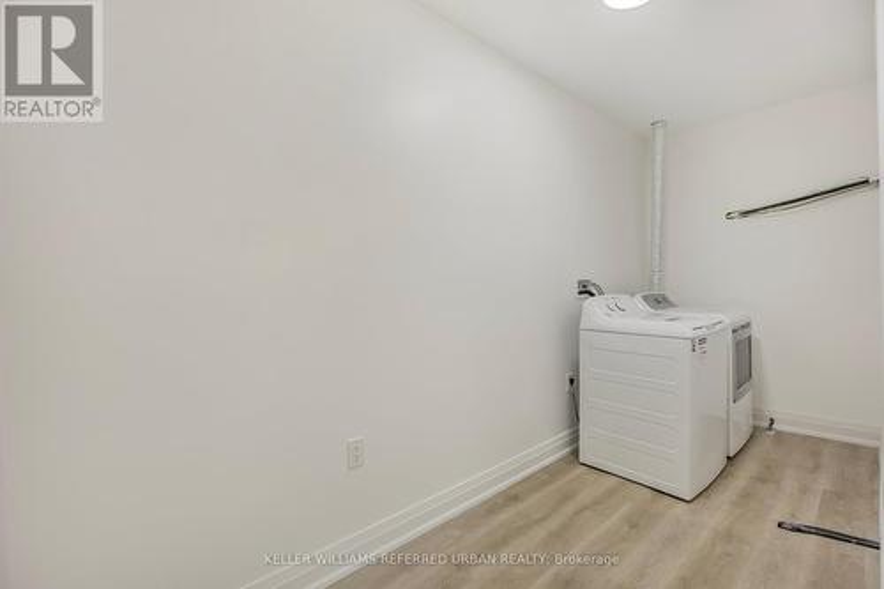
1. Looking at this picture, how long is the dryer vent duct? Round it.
About 1.2 m.
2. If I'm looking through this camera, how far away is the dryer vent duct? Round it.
About 3.7 m.
